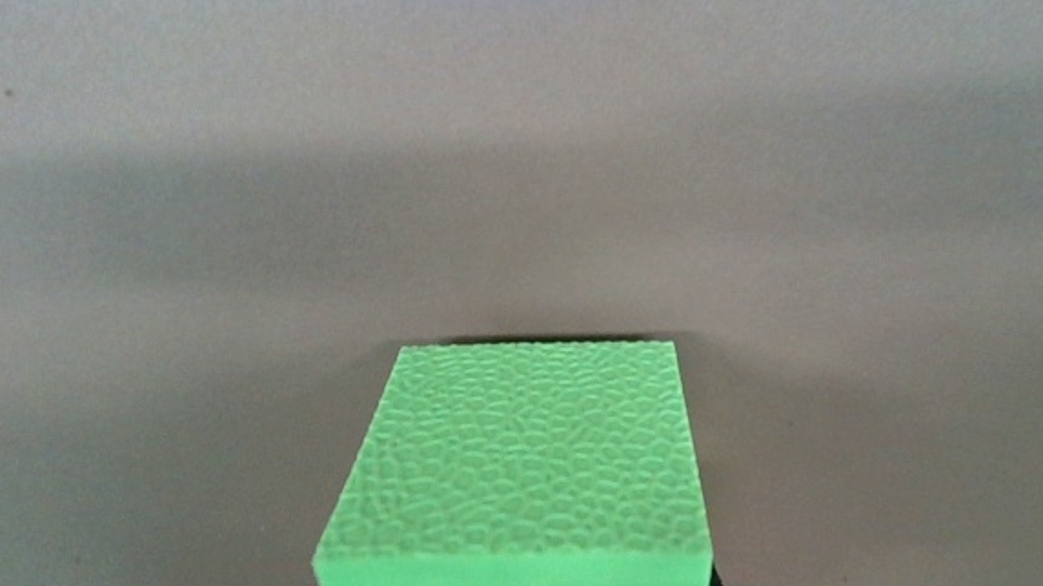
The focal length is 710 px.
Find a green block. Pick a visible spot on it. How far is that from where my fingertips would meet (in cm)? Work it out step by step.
Where the fingertips would meet: at (540, 545), depth: about 16.4 cm
Green block: at (512, 563), depth: about 10.1 cm
Ahead = object depth - fingertip depth = 10.1 - 16.4 = -6.3 cm
Right of the fingertips: about 0.0 cm
Down from the fingertips: about -2.0 cm
Total distance = sqrt(ahead^2 + right^2 + down^2) = sqrt((-6.3)^2 + 0.0^2 + (-2.0)^2) = 6.6 cm
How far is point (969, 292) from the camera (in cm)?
16.2
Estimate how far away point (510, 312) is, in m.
0.17
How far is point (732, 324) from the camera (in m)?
0.17
